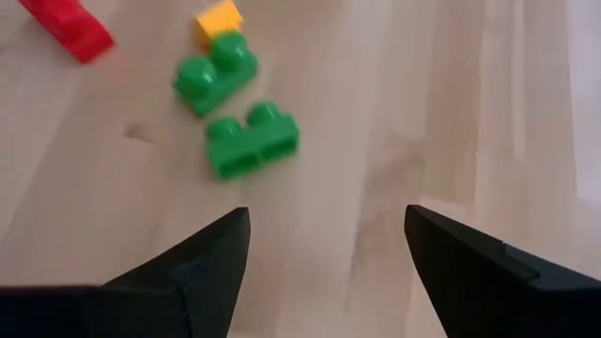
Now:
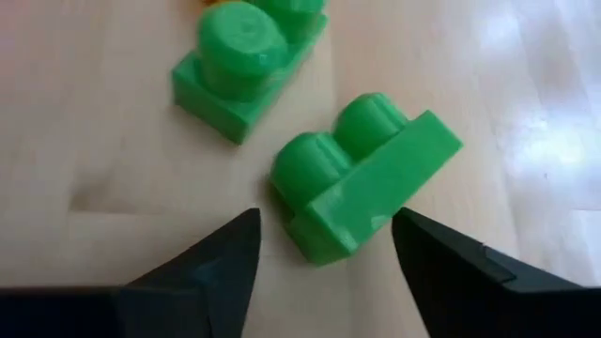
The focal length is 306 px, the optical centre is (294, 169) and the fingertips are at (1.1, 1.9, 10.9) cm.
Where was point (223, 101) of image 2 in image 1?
[193, 100]
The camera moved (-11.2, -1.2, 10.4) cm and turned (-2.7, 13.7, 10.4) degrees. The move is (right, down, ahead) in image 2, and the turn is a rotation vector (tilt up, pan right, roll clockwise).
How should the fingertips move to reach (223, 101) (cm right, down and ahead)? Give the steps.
In image 1: (193, 100)
Lens distortion: small
With the camera's turn undone = (193, 100) rotated by (2.7, -13.7, -10.4) degrees = (87, 104)
Parallax in x = 87 - 223 = -136 px
Pixels from centre = 87 - 294 = -207 px
Depth = (focal length · move right - pixels from centre · move ahead) / parallax = (306 · (-11.2) - (-207) · 10.4) / (-136) = (-3427.2 - (-2152.8)) / (-136) = -1274.4 / (-136) = 9.4 cm
Right of the camera = (x - centre x) · depth / focal length = (223 - 294) · 9.4 / 306 = -2.2 cm
Down from the camera = (y - centre y) · depth / focal length = (101 - 169) · 9.4 / 306 = -2.1 cm
Offset = (right, down, depth) - fingertips = (-2.2, -2.1, 9.4) - (1.1, 1.9, 10.9) = (-3.3, -4.0, -1.5) cm
Would closing now pinch that exact spot? no
